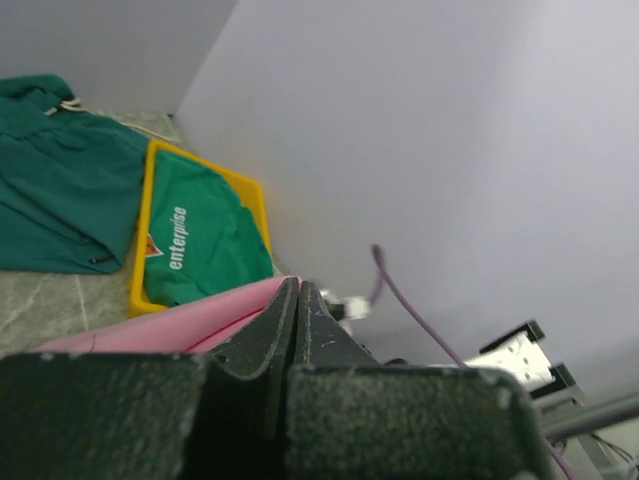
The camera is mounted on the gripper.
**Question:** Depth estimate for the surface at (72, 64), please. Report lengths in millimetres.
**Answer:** About 674 mm.

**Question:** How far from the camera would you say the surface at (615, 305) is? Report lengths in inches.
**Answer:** It's about 24.1 in away.

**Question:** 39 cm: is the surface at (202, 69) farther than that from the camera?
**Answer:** yes

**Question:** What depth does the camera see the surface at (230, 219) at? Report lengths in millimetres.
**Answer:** I'd estimate 755 mm.

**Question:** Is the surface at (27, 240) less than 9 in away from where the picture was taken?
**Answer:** no

